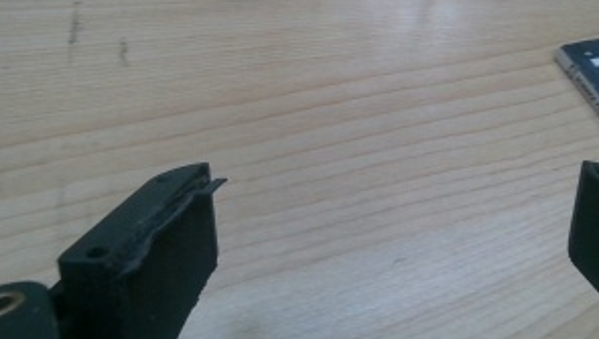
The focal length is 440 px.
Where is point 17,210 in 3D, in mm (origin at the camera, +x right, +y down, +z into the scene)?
(-95, 14, 160)

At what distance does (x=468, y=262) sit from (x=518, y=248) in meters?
0.02

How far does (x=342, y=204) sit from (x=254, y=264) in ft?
0.12

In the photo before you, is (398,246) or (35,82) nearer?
(398,246)

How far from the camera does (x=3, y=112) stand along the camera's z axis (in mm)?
183

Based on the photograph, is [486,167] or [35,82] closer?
[486,167]

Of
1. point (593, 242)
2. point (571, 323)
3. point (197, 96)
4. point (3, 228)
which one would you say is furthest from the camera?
point (197, 96)

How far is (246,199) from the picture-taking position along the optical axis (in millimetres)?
162

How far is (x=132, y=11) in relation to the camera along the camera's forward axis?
216mm

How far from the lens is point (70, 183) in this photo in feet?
0.54

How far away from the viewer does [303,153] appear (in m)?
0.17

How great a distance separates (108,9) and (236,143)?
0.10 meters

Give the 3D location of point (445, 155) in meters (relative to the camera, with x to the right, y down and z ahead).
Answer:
(0.059, -0.006, 0.172)

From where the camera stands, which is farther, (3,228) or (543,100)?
(543,100)

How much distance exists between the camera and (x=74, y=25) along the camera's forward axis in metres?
0.21

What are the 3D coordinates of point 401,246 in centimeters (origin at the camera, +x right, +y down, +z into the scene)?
(3.6, 2.7, 15.1)

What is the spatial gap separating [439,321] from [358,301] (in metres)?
0.03

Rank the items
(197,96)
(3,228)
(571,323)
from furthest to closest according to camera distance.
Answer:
(197,96) > (3,228) > (571,323)

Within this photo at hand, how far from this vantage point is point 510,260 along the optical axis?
0.486ft

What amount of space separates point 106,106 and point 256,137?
6.2 cm

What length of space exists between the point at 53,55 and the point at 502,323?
20.6cm

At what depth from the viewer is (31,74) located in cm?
19.4

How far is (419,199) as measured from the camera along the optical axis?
6.35 inches
